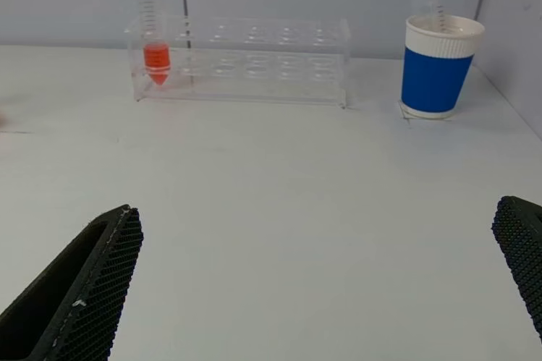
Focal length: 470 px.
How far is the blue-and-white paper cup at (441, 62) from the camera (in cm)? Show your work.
Physical span ~ 10.9 cm
Edge pixels: (438, 118), (445, 15)
Span in the image = sqrt((445 - 438)**2 + (118 - 15)**2) = 103 px
Distance from the camera = focal length * physical span / span in the image = 470 * 10.9 / 103 = 49.7 cm
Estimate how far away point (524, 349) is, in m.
0.268
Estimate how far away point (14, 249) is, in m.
0.323
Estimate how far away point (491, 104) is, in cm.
54.6
